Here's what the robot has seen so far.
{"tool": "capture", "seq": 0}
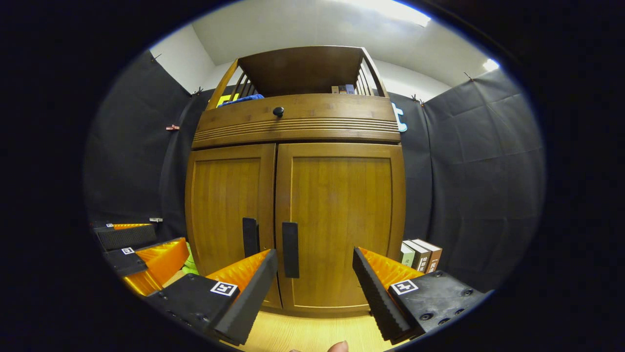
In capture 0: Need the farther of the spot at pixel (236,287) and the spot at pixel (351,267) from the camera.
spot at pixel (351,267)
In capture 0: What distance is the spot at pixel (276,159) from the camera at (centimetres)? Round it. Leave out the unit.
35
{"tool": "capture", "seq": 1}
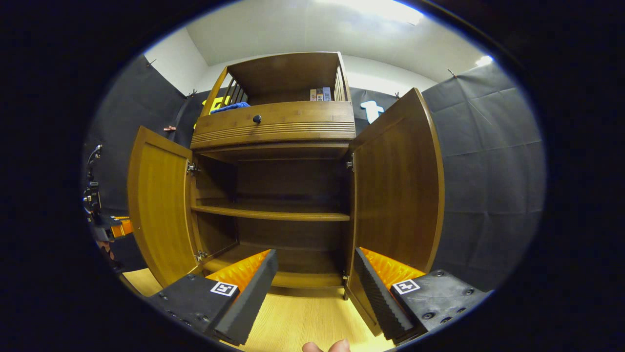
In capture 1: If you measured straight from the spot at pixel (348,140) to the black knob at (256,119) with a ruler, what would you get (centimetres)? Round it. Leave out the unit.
29
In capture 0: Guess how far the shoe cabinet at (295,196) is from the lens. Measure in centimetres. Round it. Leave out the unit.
32
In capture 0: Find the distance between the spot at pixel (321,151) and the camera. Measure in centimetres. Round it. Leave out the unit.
33
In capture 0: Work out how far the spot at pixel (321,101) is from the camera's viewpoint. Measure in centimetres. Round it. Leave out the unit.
35
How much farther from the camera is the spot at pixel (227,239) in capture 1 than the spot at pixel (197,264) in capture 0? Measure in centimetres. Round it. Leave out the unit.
32
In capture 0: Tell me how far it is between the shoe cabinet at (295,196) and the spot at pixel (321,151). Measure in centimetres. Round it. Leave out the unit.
12
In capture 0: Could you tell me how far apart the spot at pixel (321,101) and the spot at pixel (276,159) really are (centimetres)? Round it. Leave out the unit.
20
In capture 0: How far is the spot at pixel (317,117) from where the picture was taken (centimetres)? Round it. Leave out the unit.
34
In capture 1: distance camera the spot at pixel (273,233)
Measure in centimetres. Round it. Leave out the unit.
73
